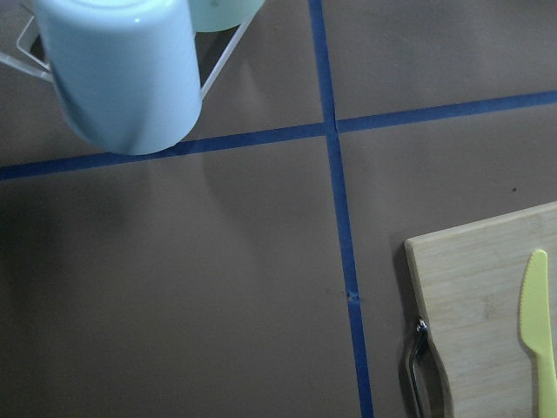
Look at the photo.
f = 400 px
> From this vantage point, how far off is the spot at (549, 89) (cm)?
Around 31.1 cm.
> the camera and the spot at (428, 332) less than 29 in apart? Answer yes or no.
Yes
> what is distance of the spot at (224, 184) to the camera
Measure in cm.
Approximately 31.3 cm.
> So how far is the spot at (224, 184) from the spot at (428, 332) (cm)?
They're about 19.5 cm apart.
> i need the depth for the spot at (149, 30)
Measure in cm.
It's roughly 15.7 cm from the lens.
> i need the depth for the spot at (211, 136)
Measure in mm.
310 mm or so.
